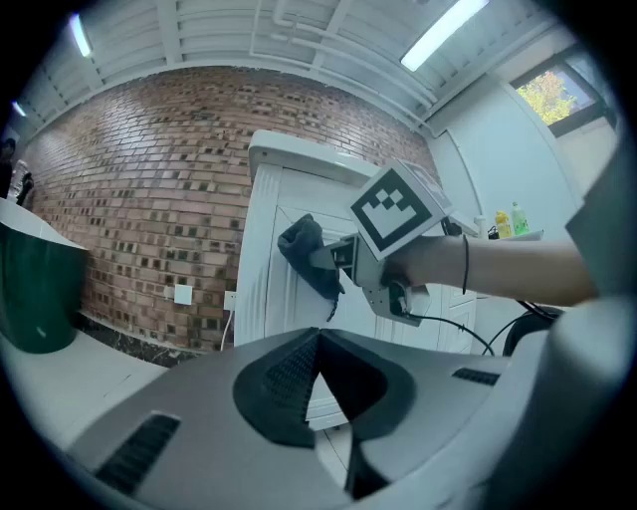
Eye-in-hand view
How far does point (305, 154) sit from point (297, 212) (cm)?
Looks like 12.0 cm.
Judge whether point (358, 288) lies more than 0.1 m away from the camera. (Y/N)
Y
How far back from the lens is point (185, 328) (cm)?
Roughly 53.3 cm.
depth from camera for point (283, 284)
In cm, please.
Its depth is about 27.4 cm.
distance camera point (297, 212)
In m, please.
About 0.301 m.
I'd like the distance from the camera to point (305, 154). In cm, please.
The depth is 27.0 cm.
